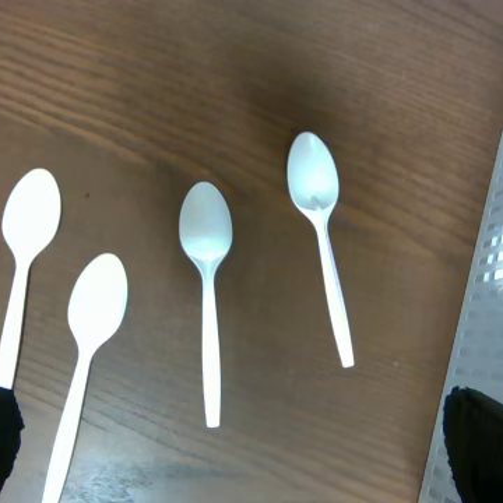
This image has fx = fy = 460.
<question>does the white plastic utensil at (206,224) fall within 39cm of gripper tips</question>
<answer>Yep.</answer>
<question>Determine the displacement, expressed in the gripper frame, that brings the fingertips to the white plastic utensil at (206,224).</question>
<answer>Left 1.4cm, down 5.1cm and forward 22.5cm.</answer>
